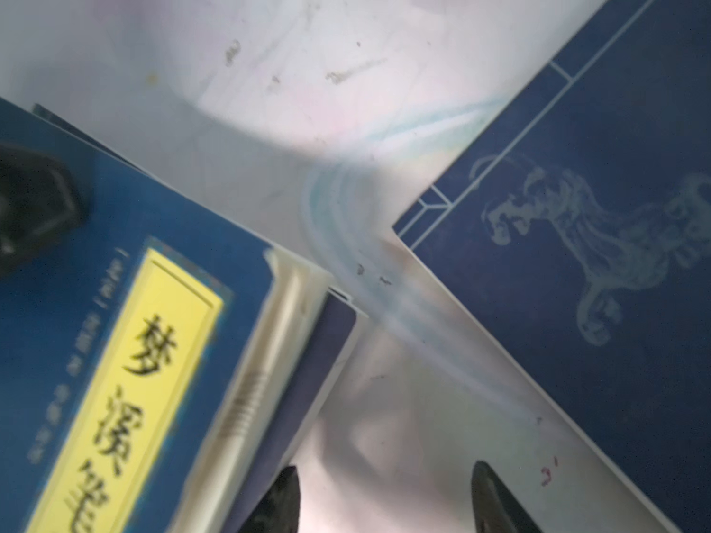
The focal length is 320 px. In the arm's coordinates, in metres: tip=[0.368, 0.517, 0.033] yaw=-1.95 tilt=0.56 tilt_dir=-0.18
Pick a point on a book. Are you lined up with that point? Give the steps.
Book: at (617, 230)
Where the gripper would land: (379, 452)
Error right in the image ≈ 0.073 m
Error up in the image ≈ 0.068 m
Image right, in the arm's axes = (cos(yaw), sin(yaw)) = (cos(-1.95), sin(-1.95)) = (-0.370, -0.929)
Image up, in the arm's axes = (-sin(yaw), cos(yaw)) = (0.929, -0.370)
Move = error right × image right + error up × image up = 0.073 × (-0.370, -0.929) + 0.068 × (0.929, -0.370) = (0.036, -0.093) m
Goal = tip + move = (0.368, 0.517) + (0.036, -0.093) = (0.404, 0.424) m
Distance to move = √(0.036² + (-0.093)²) = 0.100 m
Lined up (within 0.02 m)? 0.100 ≥ 0.02, so no
